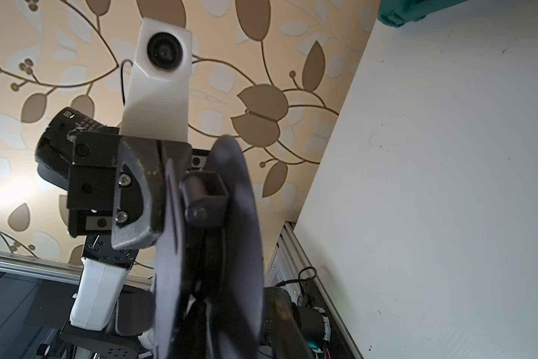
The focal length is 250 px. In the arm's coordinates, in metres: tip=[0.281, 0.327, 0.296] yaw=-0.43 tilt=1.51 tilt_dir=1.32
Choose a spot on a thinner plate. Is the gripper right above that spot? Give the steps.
Thinner plate: pixel (169, 249)
Where the gripper would land: (239, 316)
Gap right in the image: about 0.009 m, after correcting for the viewing angle (in raw pixels, the point is left of the landing spot)
Gap up in the image: about 0.015 m
Image right, in the arm's axes = (cos(yaw), sin(yaw)) = (cos(-0.43), sin(-0.43)) = (0.909, -0.417)
Image up, in the arm's axes = (-sin(yaw), cos(yaw)) = (0.417, 0.909)
Move = gap right * image right + gap up * image up = 0.009 * (0.909, -0.417) + 0.015 * (0.417, 0.909) = (0.014, 0.010) m
New position = tip + move = (0.281, 0.327) + (0.014, 0.010) = (0.295, 0.337) m
Length of the move = sqrt(0.014^2 + 0.010^2) = 0.017 m
Lined up (within 0.02 m)? 0.017 < 0.02, so yes
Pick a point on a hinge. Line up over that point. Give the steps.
Hinge: pixel (203, 195)
Where the gripper would land: (239, 316)
Gap right in the image: about 0.034 m, after correcting for the viewing angle (in raw pixels, the point is left of the landing spot)
Gap up in the image: about 0.019 m
Image right, in the arm's axes = (cos(yaw), sin(yaw)) = (cos(-0.43), sin(-0.43)) = (0.909, -0.417)
Image up, in the arm's axes = (-sin(yaw), cos(yaw)) = (0.417, 0.909)
Move = gap right * image right + gap up * image up = 0.034 * (0.909, -0.417) + 0.019 * (0.417, 0.909) = (0.039, 0.003) m
New position = tip + move = (0.281, 0.327) + (0.039, 0.003) = (0.320, 0.330) m
Length of the move = sqrt(0.039^2 + 0.003^2) = 0.039 m
Lined up to begin with (within 0.02 m)? 0.039 >= 0.02, so no
